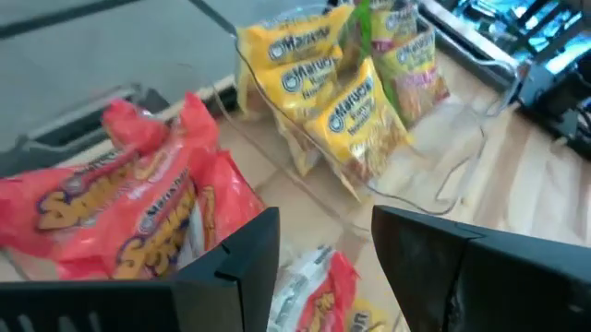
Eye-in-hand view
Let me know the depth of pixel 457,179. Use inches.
about 17.5 in

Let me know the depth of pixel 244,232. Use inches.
about 3.3 in

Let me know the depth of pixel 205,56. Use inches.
about 63.1 in

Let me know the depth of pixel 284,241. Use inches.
about 12.2 in

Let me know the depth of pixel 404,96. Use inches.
about 16.7 in

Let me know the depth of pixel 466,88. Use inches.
about 23.5 in

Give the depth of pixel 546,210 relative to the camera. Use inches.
about 18.7 in

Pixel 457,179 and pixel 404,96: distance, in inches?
about 5.9 in

